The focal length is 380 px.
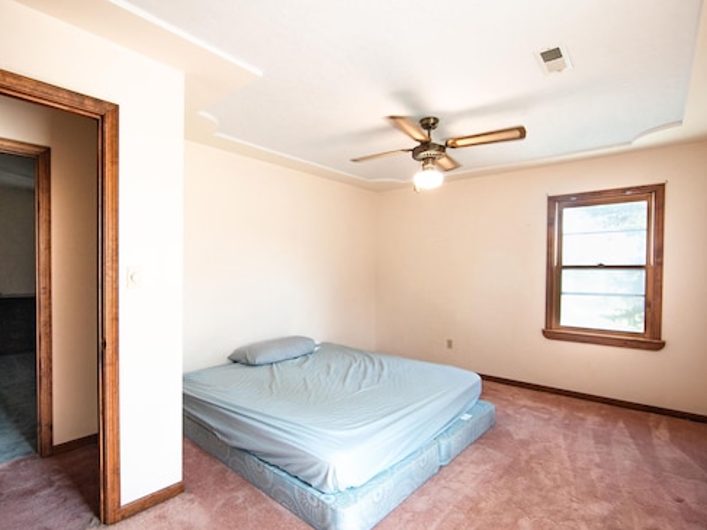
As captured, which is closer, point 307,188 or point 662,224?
point 662,224

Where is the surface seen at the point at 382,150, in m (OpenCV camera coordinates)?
(0.29, -1.15, 3.92)

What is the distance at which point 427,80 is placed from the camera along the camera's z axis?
2.44m

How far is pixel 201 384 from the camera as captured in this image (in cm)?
307

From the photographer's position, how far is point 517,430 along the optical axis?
3.26 metres

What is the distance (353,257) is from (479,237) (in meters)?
1.71

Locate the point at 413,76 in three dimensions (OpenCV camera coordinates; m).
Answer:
(0.36, -1.15, 2.39)

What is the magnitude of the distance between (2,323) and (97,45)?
569 cm

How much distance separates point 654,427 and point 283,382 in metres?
3.21

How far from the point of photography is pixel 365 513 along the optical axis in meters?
1.95

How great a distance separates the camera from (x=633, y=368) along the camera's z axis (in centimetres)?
382

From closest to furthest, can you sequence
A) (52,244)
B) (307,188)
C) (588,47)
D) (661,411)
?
(588,47)
(52,244)
(661,411)
(307,188)

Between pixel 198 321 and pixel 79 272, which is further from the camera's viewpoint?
pixel 198 321

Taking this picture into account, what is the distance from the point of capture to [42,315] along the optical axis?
2.62 metres

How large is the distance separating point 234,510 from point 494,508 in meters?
1.47

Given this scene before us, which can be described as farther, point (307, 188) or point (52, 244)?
point (307, 188)

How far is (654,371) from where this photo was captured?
12.2 feet

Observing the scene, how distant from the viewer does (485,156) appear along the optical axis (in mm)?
4008

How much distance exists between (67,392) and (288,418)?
1.74 meters

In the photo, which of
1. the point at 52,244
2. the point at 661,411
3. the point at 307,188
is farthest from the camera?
the point at 307,188

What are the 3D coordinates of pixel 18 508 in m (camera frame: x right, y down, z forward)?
(-1.86, 1.36, 2.05)

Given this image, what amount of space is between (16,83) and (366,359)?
127 inches

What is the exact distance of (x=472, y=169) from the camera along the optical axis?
4.47 metres
